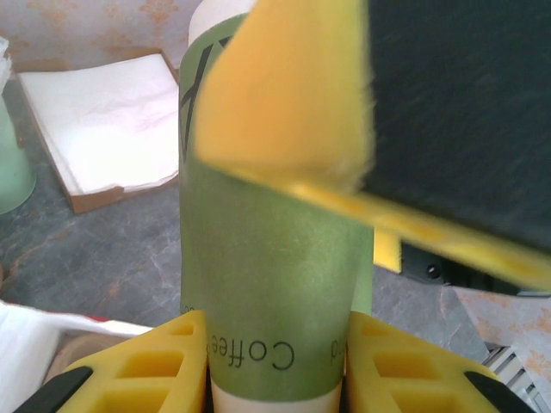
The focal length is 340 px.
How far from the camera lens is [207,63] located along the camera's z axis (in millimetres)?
80

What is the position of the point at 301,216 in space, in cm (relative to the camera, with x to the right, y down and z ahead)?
(0.6, 0.2, 6.5)

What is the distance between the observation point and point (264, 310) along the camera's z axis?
0.07 metres

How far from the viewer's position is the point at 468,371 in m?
0.06

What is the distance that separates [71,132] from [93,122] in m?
0.03

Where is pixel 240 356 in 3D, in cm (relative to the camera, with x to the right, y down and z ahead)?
(-0.6, 2.9, 6.6)

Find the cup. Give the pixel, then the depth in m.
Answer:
(275, 258), 0.065 m

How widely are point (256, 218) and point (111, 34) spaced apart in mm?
589

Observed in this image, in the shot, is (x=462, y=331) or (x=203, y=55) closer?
(x=203, y=55)

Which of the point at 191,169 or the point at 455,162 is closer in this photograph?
the point at 455,162

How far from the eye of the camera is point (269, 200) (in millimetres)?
64

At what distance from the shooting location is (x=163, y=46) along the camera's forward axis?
1.926 ft

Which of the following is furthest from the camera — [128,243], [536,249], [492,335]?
[492,335]

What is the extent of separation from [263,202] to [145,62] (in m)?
0.56

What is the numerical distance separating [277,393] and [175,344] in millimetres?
24

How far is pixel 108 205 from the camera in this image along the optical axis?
0.47 meters

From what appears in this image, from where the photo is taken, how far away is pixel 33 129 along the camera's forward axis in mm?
467

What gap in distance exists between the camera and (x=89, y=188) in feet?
1.38
